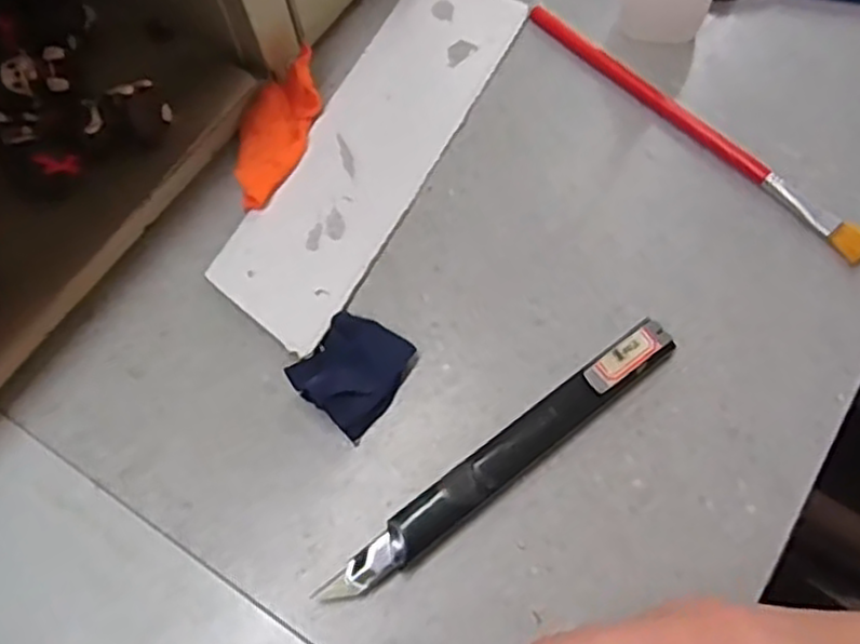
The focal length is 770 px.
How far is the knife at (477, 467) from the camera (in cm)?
26.0
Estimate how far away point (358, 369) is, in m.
0.267
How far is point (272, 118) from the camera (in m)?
0.308
